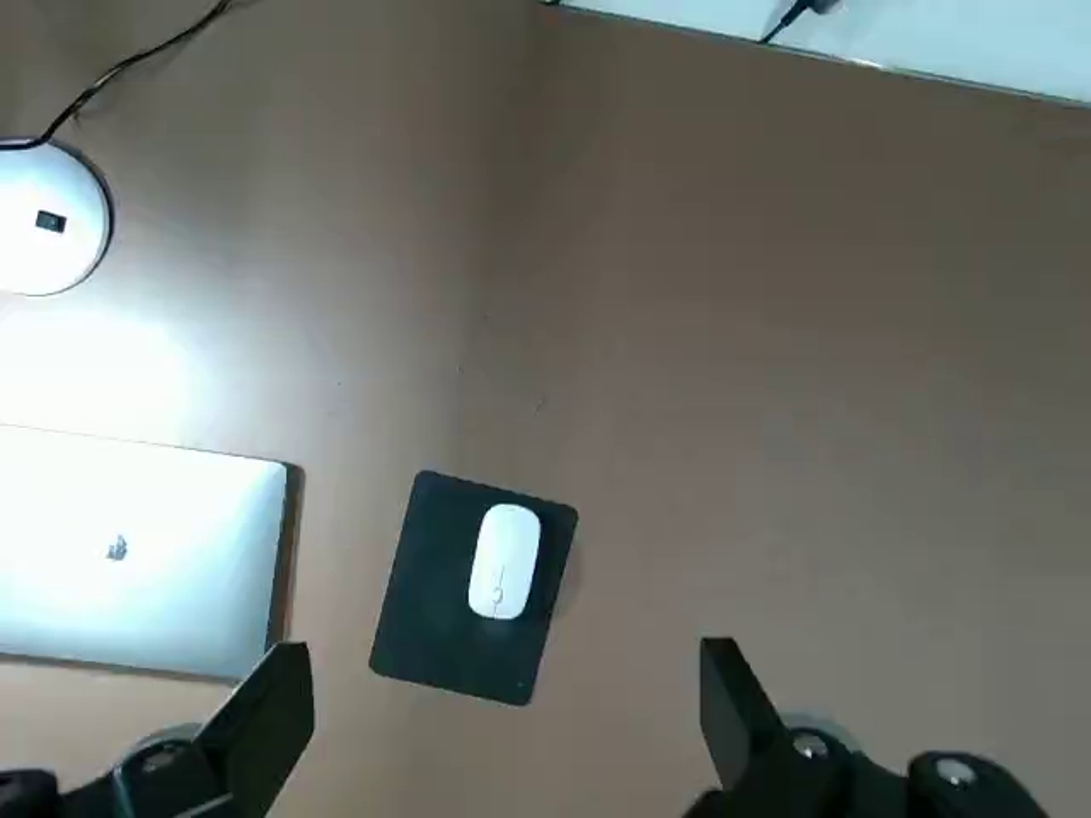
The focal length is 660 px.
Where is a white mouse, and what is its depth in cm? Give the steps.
Location: (508, 535)
Edge pixels: (494, 617), (515, 505)
Size in the image = √((515 − 494)² + (617 − 505)²) = 114 px
True size ≈ 11.1 cm
Depth = focal length × true size ÷ size in the image = 660 × 11.1 ÷ 114 = 64.3 cm
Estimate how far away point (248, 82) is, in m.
0.614
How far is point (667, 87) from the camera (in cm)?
63.4
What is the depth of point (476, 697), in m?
0.656
